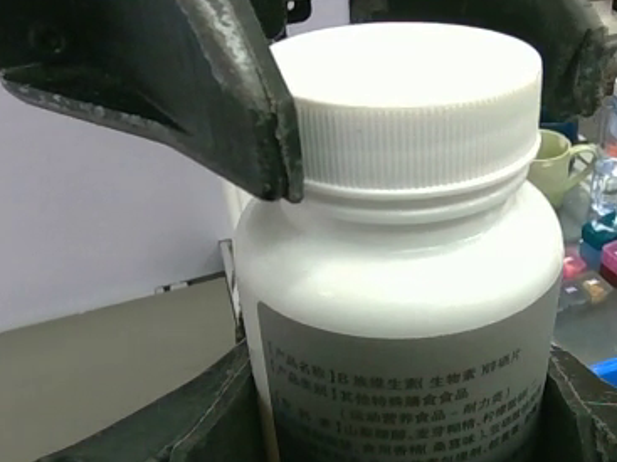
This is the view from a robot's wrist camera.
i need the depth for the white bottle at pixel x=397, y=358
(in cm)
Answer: 8.4
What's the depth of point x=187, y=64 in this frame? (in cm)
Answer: 8.5
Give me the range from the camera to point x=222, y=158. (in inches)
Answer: 3.4
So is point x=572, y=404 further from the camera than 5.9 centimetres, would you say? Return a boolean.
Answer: true
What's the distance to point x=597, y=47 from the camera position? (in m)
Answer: 0.090
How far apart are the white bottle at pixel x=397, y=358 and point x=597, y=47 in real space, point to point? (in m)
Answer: 0.053
